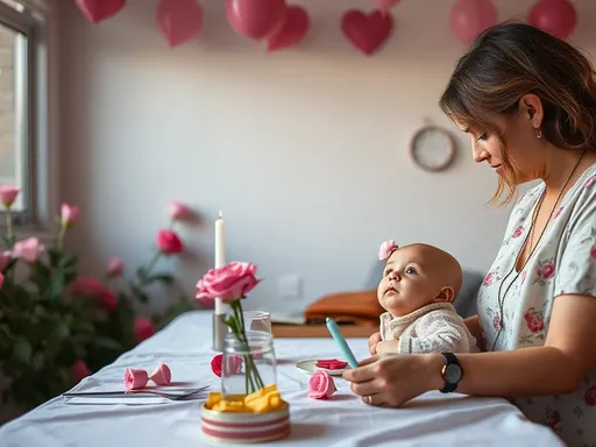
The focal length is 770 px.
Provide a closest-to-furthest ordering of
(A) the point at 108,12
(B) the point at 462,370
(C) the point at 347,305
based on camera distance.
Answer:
(B) the point at 462,370, (C) the point at 347,305, (A) the point at 108,12

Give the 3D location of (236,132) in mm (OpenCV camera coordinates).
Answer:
(-289, -431, 3613)

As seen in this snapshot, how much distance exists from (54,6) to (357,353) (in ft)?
8.21

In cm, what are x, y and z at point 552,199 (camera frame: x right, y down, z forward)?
(49, -5, 150)

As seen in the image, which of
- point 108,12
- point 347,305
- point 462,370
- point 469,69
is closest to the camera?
point 462,370

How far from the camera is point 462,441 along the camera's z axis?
106 cm

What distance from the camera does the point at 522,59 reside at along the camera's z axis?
4.54ft

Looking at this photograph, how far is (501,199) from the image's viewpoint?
12.1 feet

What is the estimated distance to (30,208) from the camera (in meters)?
3.51

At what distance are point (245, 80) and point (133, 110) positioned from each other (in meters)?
0.55

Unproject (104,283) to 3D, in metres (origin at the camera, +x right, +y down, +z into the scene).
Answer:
(-0.93, 0.29, 3.66)

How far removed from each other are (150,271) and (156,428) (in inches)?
103

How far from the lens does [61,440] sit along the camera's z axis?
1047 mm

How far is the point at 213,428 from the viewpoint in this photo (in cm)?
103

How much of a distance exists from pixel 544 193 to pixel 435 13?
2.19 metres

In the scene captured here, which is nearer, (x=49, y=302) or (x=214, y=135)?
(x=49, y=302)

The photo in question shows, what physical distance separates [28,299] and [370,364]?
1876mm

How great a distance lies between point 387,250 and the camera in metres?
1.58

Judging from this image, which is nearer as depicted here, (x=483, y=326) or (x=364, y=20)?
(x=483, y=326)

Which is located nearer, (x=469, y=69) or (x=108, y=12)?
(x=469, y=69)

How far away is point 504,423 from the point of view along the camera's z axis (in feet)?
3.72

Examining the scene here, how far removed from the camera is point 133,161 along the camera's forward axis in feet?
11.9

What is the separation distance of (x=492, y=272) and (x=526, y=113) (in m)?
0.33
